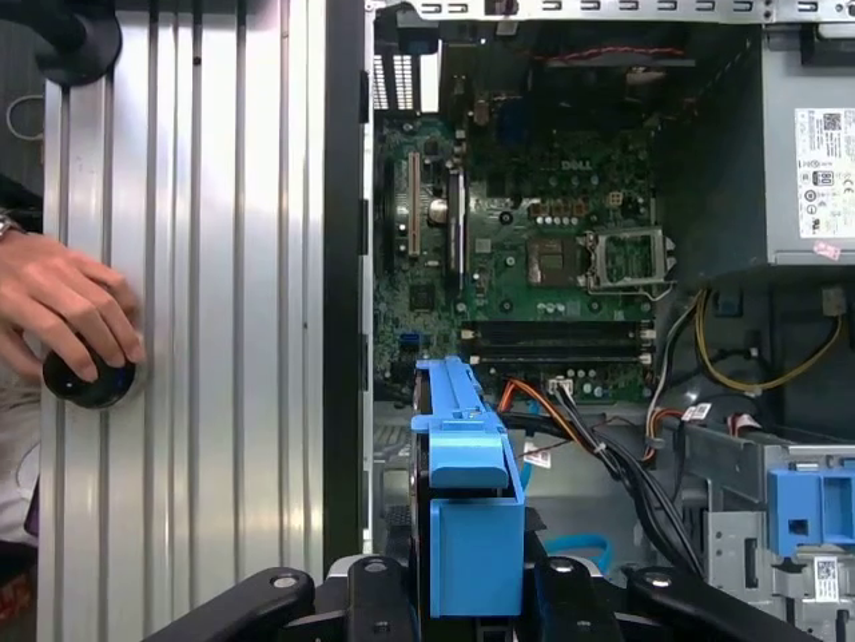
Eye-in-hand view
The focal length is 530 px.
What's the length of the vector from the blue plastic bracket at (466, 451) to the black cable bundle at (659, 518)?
29.6 cm.
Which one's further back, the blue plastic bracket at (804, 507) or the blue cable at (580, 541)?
The blue cable.
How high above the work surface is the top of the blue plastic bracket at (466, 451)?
35.4 cm.
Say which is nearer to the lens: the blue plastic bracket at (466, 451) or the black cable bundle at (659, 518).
The blue plastic bracket.
